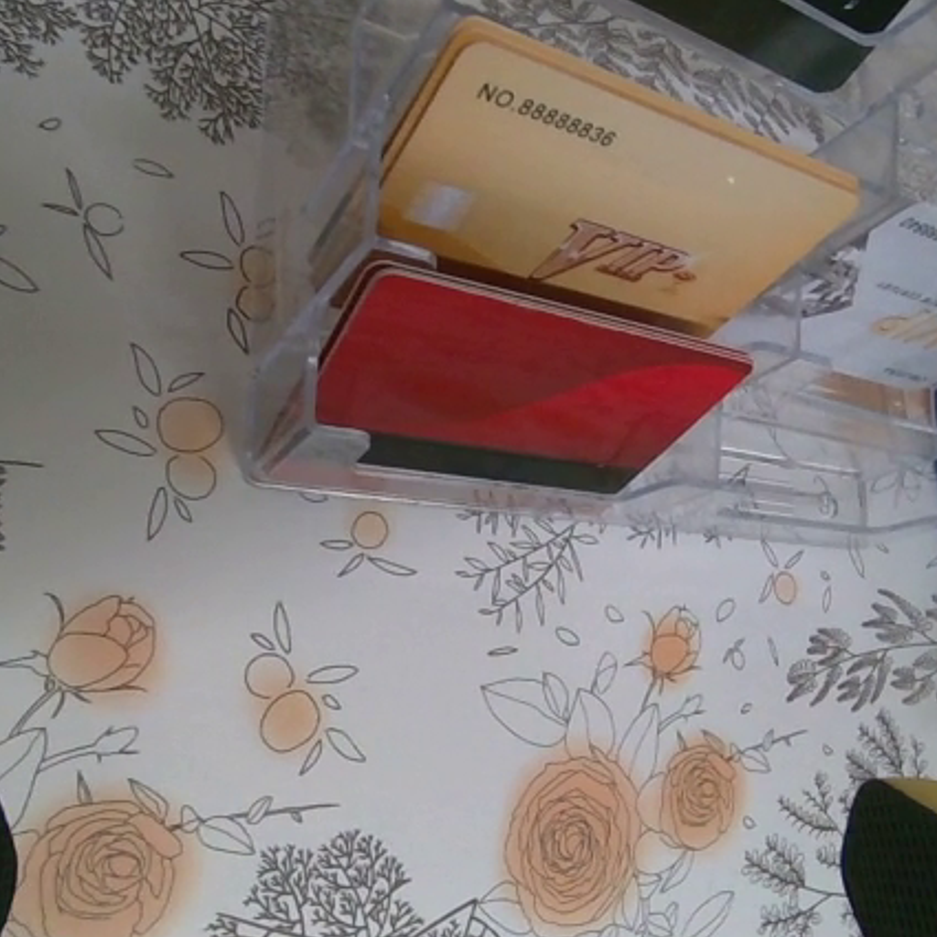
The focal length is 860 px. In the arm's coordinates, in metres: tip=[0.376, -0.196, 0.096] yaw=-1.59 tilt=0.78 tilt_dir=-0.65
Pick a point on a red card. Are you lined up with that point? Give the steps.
Red card: at (523, 386)
Where the gripper would land, going straight down: (212, 749)
Offset right in the image ≈ 0.046 m
Offset up in the image ≈ 0.066 m
Image right, in the arm's axes = (cos(yaw), sin(yaw)) = (cos(-1.59), sin(-1.59)) = (-0.019, -1.000)
Image up, in the arm's axes = (-sin(yaw), cos(yaw)) = (1.000, -0.019)
Move = offset right × image right + offset up × image up = 0.046 × (-0.019, -1.000) + 0.066 × (1.000, -0.019) = (0.065, -0.047) m
Target = tip + move = (0.376, -0.196) + (0.065, -0.047) = (0.441, -0.243) m
Length of the move = √(0.065² + (-0.047)²) = 0.080 m
Lined up (within 0.02 m)? 0.080 ≥ 0.02, so no
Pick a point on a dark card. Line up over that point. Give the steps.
Dark card: at (816, 58)
Where the gripper would land, going straight down: (212, 749)
Offset right in the image ≈ 0.084 m
Offset up in the image ≈ 0.122 m
Image right, in the arm's axes = (cos(yaw), sin(yaw)) = (cos(-1.59), sin(-1.59)) = (-0.019, -1.000)
Image up, in the arm's axes = (-sin(yaw), cos(yaw)) = (1.000, -0.019)
Move = offset right × image right + offset up × image up = 0.084 × (-0.019, -1.000) + 0.122 × (1.000, -0.019) = (0.120, -0.086) m
Target = tip + move = (0.376, -0.196) + (0.120, -0.086) = (0.496, -0.282) m
Length of the move = √(0.120² + (-0.086)²) = 0.148 m
Lined up to begin with (within 0.02 m)? 0.148 ≥ 0.02, so no
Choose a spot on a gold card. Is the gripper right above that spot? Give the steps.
Gold card: at (622, 199)
Where the gripper would land, going straight down: (212, 749)
Offset right in the image ≈ 0.048 m
Offset up in the image ≈ 0.093 m
Image right, in the arm's axes = (cos(yaw), sin(yaw)) = (cos(-1.59), sin(-1.59)) = (-0.019, -1.000)
Image up, in the arm's axes = (-sin(yaw), cos(yaw)) = (1.000, -0.019)
Move = offset right × image right + offset up × image up = 0.048 × (-0.019, -1.000) + 0.093 × (1.000, -0.019) = (0.092, -0.050) m
Target = tip + move = (0.376, -0.196) + (0.092, -0.050) = (0.468, -0.246) m
Length of the move = √(0.092² + (-0.050)²) = 0.105 m
Lined up (within 0.02 m)? 0.105 ≥ 0.02, so no
